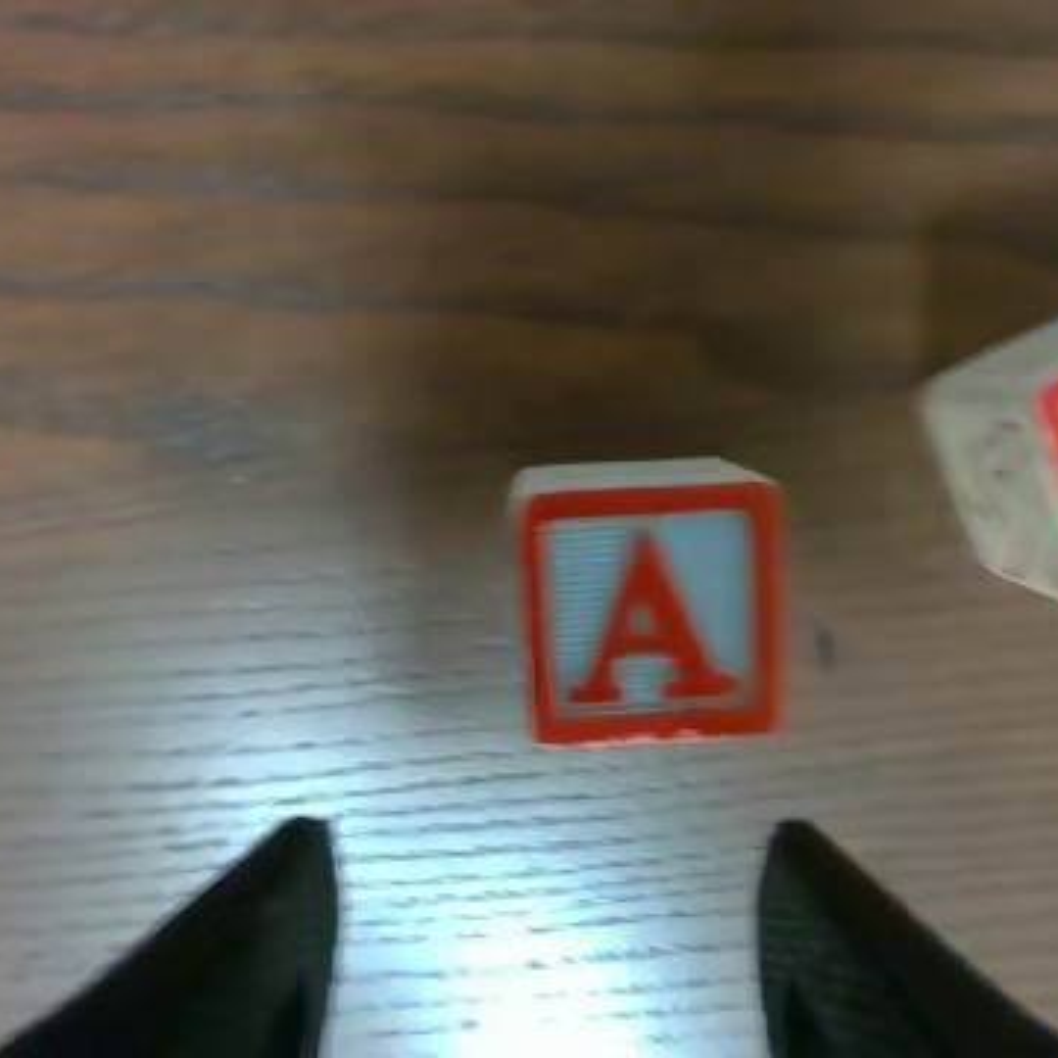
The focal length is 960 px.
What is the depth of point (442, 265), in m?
0.130
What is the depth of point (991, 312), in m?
0.133
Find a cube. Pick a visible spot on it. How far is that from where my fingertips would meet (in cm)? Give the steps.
Where the fingertips would meet: pixel (529, 866), depth ≈ 9.5 cm
Cube: pixel (645, 533), depth ≈ 10.6 cm
Forward = object depth - fingertip depth = 10.6 - 9.5 = 1.1 cm
Right of the fingertips ≈ 1.3 cm
Down from the fingertips ≈ -3.3 cm
Straight-line distance = √(forward² + right² + down²) = √(1.1² + 1.3² + (-3.3)²) = 3.7 cm
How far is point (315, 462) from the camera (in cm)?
13.4
